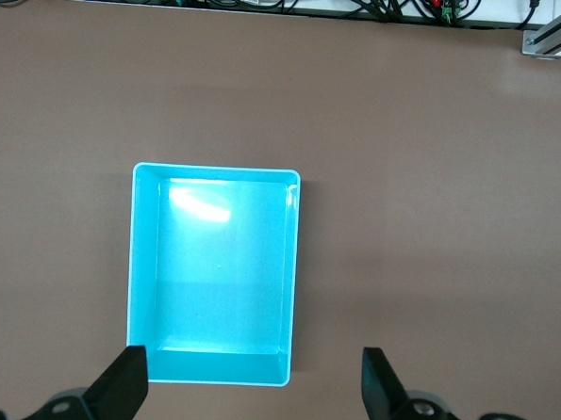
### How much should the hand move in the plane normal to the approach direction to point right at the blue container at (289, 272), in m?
Aligning the claw with the blue container at (289, 272) in the gripper frame takes 0.029 m to the right and 0.041 m down.

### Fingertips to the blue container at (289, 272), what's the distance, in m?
The gap between the jaw tips and the blue container at (289, 272) is about 0.415 m.

